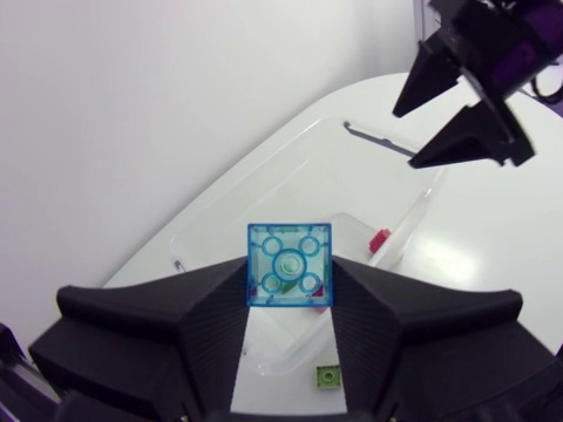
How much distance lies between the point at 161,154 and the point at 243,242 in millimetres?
294

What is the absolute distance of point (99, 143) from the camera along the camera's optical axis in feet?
1.266

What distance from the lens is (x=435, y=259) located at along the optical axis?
13.99 inches

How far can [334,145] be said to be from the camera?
14.69 inches

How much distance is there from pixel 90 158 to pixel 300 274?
0.469 metres

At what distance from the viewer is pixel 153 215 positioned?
538mm

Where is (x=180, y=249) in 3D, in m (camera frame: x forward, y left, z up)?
(0.274, 0.110, -0.043)

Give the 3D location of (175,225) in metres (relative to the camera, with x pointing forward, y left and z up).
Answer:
(0.548, 0.231, -0.035)

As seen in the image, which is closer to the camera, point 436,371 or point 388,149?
point 436,371

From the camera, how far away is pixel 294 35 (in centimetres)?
58.8

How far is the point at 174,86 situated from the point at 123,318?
514mm

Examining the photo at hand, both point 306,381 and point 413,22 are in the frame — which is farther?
point 413,22

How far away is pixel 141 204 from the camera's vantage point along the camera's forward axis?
0.506 meters

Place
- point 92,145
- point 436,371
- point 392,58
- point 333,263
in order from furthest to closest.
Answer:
point 392,58 > point 92,145 > point 333,263 > point 436,371

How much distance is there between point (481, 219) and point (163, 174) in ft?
2.032

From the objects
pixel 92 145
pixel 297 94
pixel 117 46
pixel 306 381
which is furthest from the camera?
pixel 297 94

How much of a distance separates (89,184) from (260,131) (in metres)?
0.434

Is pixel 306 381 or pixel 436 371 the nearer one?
pixel 436 371

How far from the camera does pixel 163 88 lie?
43.2cm

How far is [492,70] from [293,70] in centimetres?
60.3

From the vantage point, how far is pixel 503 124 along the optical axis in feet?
0.418

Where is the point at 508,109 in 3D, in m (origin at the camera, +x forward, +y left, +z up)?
(0.126, -0.161, 0.068)

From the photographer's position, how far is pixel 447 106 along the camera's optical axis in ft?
1.911
